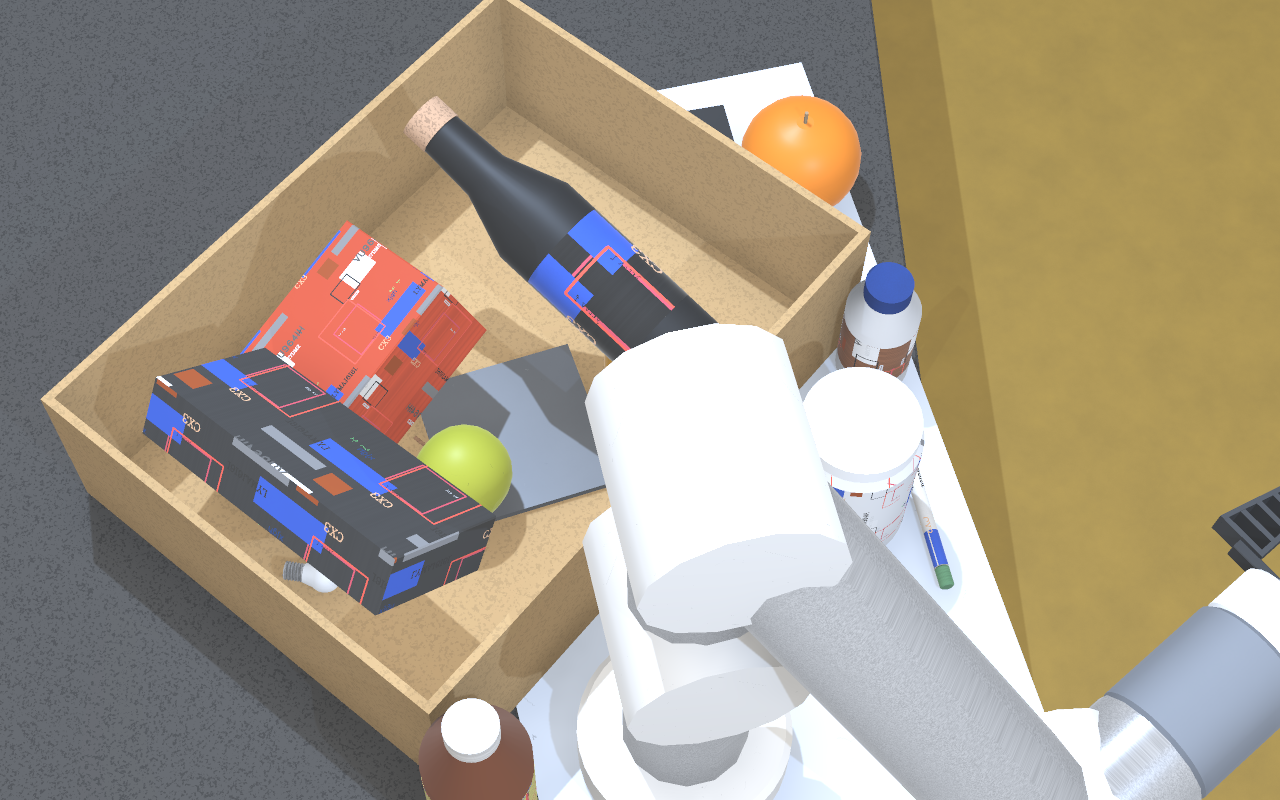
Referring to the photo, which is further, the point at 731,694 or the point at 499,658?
the point at 499,658

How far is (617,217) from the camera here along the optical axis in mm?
1358

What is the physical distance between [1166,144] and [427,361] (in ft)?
4.540

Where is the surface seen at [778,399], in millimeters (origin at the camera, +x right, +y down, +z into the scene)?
(59, 0, 856)

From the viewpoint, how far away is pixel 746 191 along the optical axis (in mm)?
1268

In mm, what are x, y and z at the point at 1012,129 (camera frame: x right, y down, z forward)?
(437, -317, 2344)

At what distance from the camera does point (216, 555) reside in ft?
3.716

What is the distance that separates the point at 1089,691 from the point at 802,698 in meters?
1.082

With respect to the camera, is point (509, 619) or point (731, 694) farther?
point (509, 619)

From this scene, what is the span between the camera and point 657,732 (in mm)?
993

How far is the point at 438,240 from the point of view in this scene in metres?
1.347

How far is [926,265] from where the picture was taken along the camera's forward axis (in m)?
2.250

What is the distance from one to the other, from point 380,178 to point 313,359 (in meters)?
0.177

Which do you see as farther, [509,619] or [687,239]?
[687,239]

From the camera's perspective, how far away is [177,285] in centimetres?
118.9

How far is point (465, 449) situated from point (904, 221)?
3.872 feet

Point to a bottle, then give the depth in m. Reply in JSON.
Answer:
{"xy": [880, 321], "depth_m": 1.233}

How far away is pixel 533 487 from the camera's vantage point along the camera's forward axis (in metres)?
1.252
